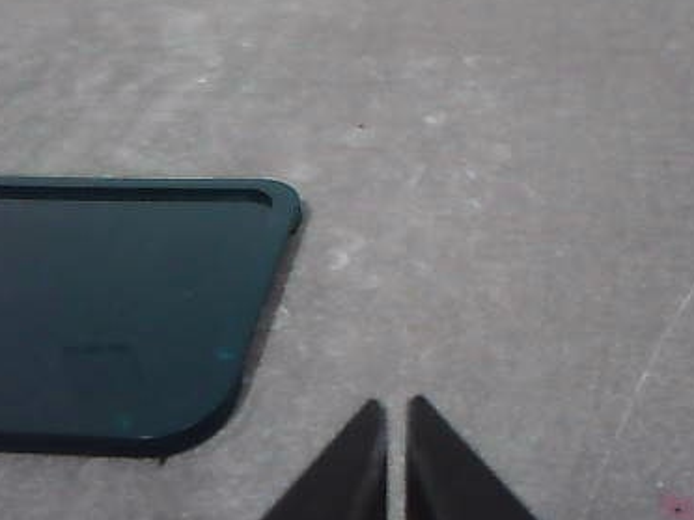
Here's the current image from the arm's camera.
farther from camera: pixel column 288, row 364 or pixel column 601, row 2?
My answer is pixel column 601, row 2.
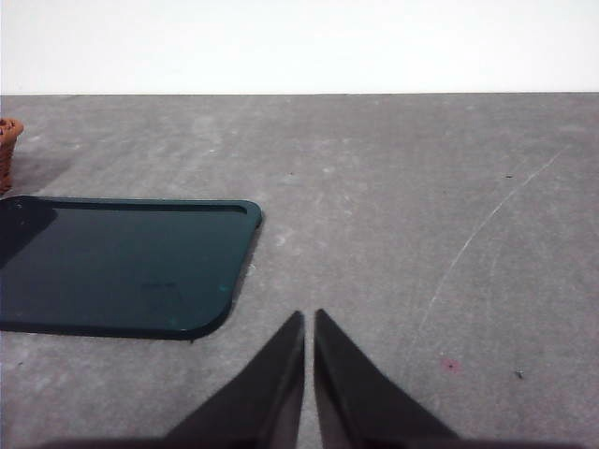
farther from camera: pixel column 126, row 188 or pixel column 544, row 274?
My answer is pixel column 126, row 188.
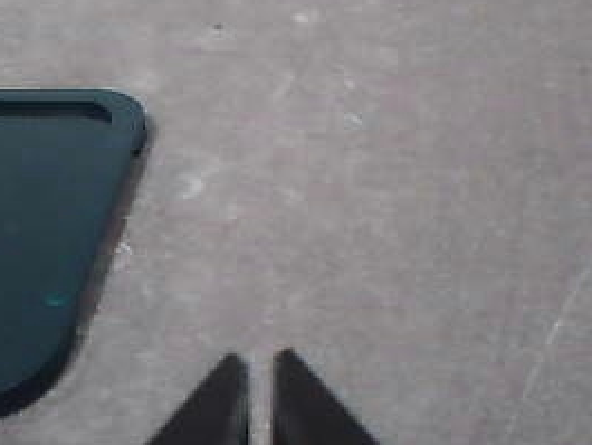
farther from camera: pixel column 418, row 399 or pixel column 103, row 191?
My answer is pixel column 103, row 191.
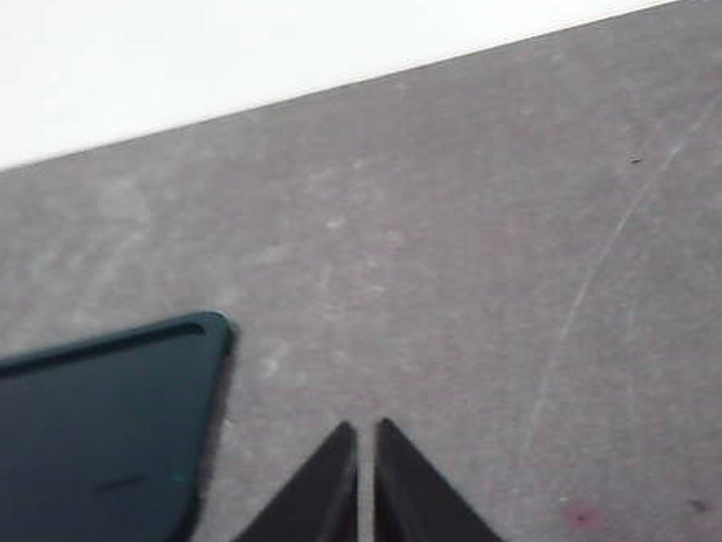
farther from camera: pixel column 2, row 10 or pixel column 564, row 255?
My answer is pixel column 2, row 10.
